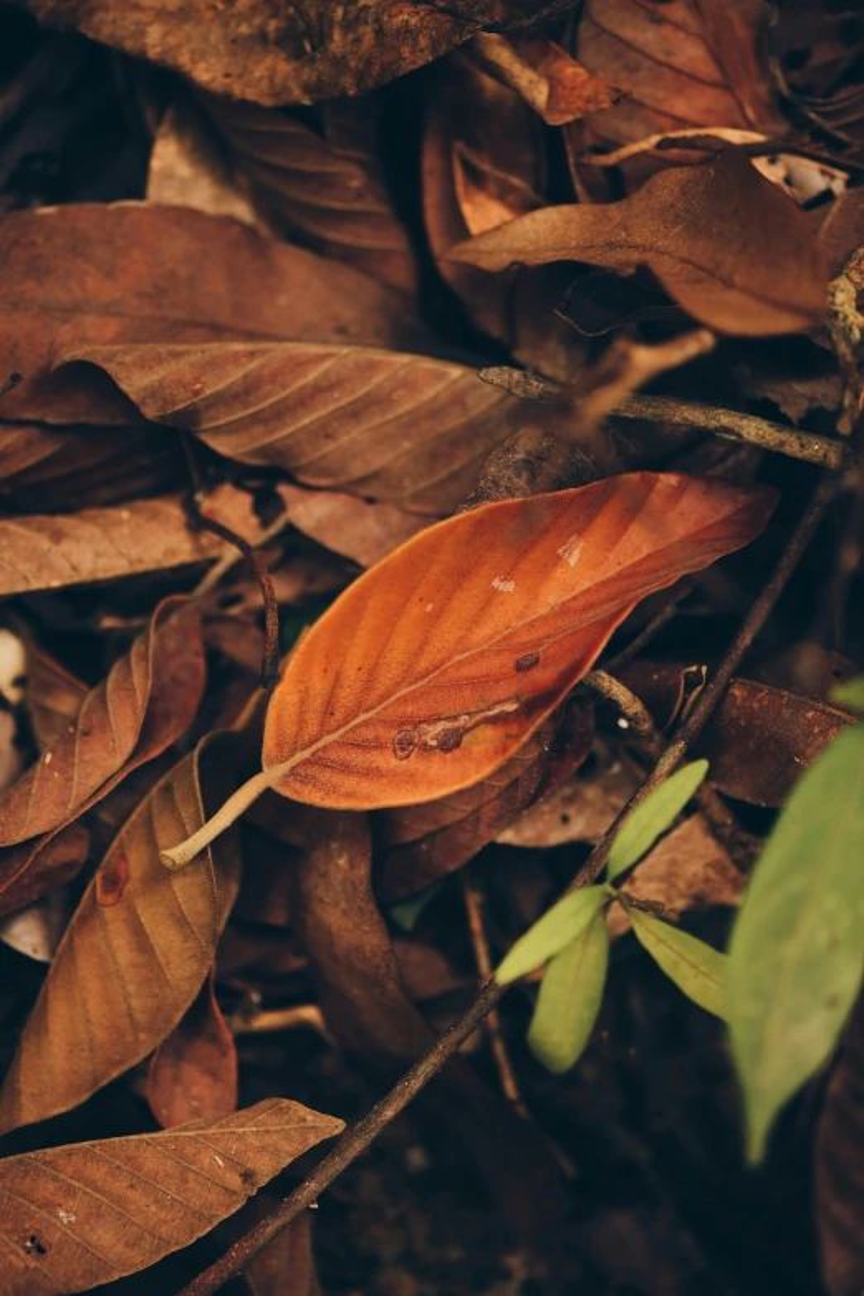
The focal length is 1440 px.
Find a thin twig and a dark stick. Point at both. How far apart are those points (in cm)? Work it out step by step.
Thin twig: at (487, 972), depth ≈ 33.7 cm
Dark stick: at (265, 593), depth ≈ 31.5 cm
Gap across the image ≈ 10.1 cm
Depth gap = 33.7 − 31.5 = 2.2 cm
Total distance = √(gap across the image² + depth gap²) = √(10.1² + 2.2²) = 10.3 cm
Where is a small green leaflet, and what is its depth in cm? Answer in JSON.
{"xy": [570, 998], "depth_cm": 27.8}
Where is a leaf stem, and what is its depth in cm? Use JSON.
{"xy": [220, 818], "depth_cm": 30.2}
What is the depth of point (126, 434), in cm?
34.1
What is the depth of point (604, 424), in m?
0.321
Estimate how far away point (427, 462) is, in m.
0.331
